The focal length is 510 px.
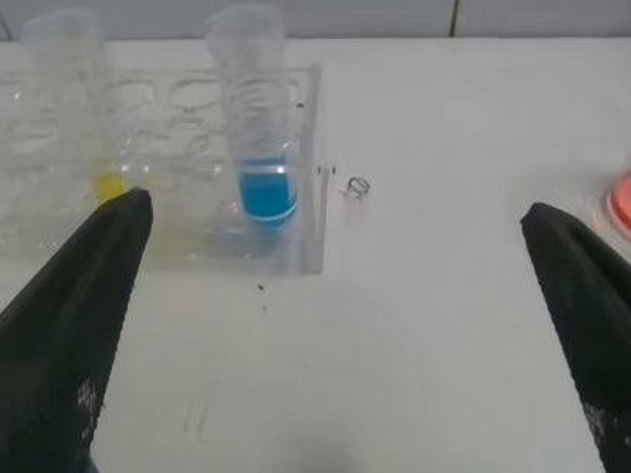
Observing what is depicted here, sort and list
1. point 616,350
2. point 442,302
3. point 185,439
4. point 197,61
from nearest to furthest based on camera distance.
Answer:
point 616,350 → point 185,439 → point 442,302 → point 197,61

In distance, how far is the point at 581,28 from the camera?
0.422 metres

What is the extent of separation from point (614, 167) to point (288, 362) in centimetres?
23.7

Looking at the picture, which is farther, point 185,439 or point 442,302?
point 442,302

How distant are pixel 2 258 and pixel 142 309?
0.315 ft

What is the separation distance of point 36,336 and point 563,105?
0.377 meters

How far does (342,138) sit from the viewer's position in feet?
1.127

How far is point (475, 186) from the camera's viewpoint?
1.008ft

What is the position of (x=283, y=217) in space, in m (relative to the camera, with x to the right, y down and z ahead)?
(-0.016, -0.009, 0.249)

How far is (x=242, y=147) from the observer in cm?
22.6

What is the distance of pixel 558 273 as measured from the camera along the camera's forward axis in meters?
0.107

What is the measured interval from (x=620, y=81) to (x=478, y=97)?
10.9cm

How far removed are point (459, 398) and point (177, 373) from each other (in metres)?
0.124

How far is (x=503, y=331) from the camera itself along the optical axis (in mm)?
238

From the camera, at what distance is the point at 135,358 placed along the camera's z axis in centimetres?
23.1

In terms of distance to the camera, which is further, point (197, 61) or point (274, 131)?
point (197, 61)

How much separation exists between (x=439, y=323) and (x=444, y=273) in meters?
0.031

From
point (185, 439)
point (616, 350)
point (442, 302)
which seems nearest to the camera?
point (616, 350)

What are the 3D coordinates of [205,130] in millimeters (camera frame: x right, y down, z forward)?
(-78, -75, 356)

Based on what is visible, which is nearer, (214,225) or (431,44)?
(214,225)

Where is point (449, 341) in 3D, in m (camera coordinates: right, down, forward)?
(0.061, 0.048, 0.236)

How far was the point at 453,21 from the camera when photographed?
425 mm

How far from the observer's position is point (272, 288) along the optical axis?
25.8 cm
